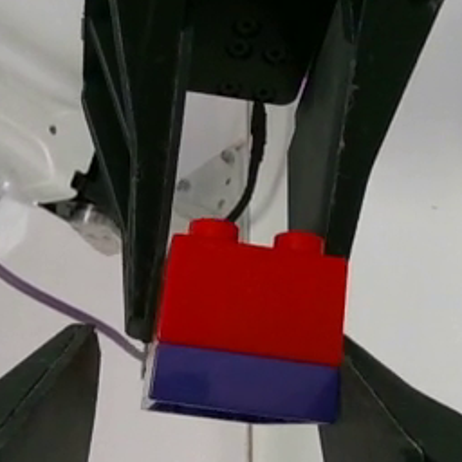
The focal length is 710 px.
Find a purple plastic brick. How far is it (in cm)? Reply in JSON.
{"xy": [197, 381], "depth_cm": 11.7}
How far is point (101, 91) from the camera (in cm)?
18.9
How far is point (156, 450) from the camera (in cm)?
57.3
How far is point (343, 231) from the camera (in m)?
0.152
